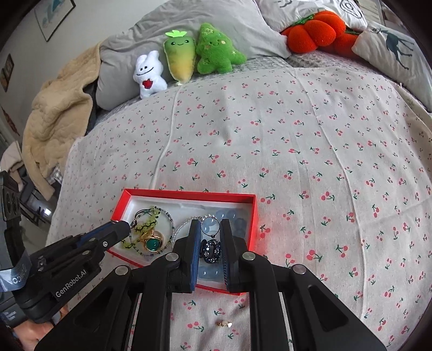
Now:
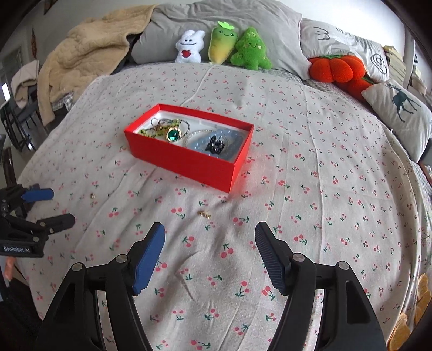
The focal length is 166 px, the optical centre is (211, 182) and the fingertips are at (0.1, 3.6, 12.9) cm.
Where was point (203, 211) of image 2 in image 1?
[221, 321]
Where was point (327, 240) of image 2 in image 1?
[368, 305]
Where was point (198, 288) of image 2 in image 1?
out of view
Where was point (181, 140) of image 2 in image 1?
[167, 246]
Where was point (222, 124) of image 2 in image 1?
[211, 203]
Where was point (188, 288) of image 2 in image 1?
out of view
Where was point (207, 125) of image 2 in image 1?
[192, 207]
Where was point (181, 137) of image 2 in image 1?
[165, 244]
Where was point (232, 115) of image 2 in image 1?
[222, 162]
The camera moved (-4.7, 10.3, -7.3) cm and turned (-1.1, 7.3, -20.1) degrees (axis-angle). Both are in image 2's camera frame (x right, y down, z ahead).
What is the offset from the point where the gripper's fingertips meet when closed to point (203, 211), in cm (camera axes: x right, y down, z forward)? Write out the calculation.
Match in image 1: (221, 321)
Lens distortion: too large to triangulate
Depth by eye ≈ 20.4 cm
Right of the camera = (x - centre x) · depth / focal length = (203 - 211) · 20.4 / 166 = -1.0 cm
Down from the camera = (y - centre y) · depth / focal length = (211 - 182) · 20.4 / 166 = 3.6 cm
Offset = (right, down, depth) - fingertips = (-1.0, 3.6, 20.4) - (0.1, 3.6, 12.9) = (-1.1, 0.0, 7.5) cm
Between the fingers? no
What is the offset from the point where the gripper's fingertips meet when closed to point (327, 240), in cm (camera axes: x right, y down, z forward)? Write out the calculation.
Match in image 1: (368, 305)
Lens distortion: too large to triangulate
Depth by eye ≈ 16.6 cm
Right of the camera ≈ 14.9 cm
Down from the camera ≈ 7.5 cm
Offset = (right, down, depth) - fingertips = (14.9, 7.5, 16.6) - (0.1, 3.6, 12.9) = (14.8, 3.9, 3.7) cm
Between the fingers? no
